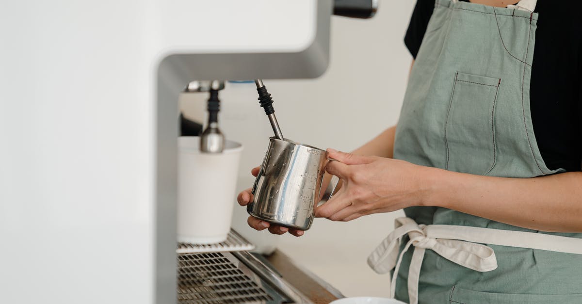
Input: What is the longest dimension of the white cup at (x=205, y=191)? I need it in cm. Leave out the unit.
Output: 12
Input: To grasp the steam wand at (x=268, y=107), what opening width is needed? I need it in cm. Leave out the unit.
Output: 1
Input: gripper aperture needed for the stainless steel milk pitcher at (x=288, y=184)? I need it in cm. Leave out the unit.
Output: 8
Input: Let me know the depth of the white cup at (x=205, y=191). I need it in cm. Leave out the unit.
Output: 101
